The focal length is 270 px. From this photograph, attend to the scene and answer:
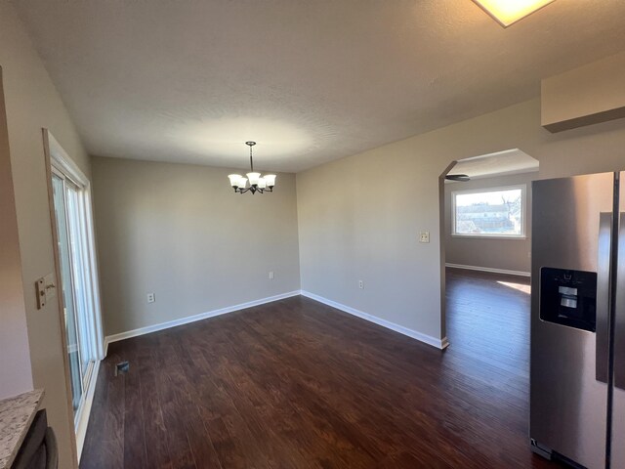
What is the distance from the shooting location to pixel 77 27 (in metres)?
1.26

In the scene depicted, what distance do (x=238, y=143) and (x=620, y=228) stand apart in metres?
3.14

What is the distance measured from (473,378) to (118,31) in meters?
3.55

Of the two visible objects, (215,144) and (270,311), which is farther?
(270,311)

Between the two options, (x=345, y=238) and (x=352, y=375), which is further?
(x=345, y=238)

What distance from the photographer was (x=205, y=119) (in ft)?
7.76

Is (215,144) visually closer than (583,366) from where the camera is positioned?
No

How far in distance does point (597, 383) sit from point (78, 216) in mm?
4302

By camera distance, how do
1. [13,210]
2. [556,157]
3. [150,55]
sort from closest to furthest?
[13,210]
[150,55]
[556,157]

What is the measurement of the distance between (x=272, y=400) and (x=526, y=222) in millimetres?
6511

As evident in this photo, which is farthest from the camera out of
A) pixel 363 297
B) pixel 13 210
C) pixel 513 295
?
pixel 513 295

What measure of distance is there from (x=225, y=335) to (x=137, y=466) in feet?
6.18

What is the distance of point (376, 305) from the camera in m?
3.79

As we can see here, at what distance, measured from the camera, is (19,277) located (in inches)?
39.0

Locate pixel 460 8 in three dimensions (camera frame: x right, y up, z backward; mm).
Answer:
(676, 1033, -1220)

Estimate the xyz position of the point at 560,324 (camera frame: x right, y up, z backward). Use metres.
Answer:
(1.47, -0.54, -1.59)

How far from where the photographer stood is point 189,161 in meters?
3.86

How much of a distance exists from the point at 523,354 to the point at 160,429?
349 cm

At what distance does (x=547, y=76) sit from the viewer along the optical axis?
184cm

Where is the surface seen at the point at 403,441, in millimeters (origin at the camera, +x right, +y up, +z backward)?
(622, -1408, -1818)

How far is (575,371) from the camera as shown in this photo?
1.53 m

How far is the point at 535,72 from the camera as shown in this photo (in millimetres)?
1789

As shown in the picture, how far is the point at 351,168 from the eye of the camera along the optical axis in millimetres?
3992
